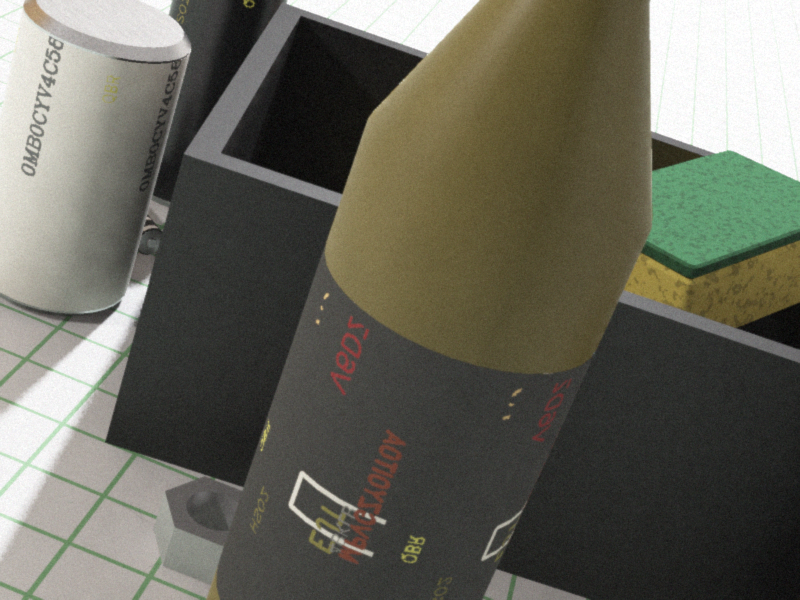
Please estimate how far the can seen at (x=83, y=148) lies from the spot at pixel (x=278, y=509). 21.8 cm
What distance separates the spot at pixel (x=526, y=90) from the nut seen at (x=190, y=538)? 21.3 cm
Need depth of the nut seen at (x=190, y=538) from the camera. 45.2 cm
What depth does the camera see the can seen at (x=83, y=148) at? 52.9 cm
Is the gap between the camera and the spot at pixel (x=654, y=326) smaller than 30 cm? Nope
Range to the spot at pixel (x=278, y=509)? 36.6 cm
Pick the farther one: the spot at pixel (x=6, y=263) or the spot at pixel (x=778, y=358). The spot at pixel (x=6, y=263)
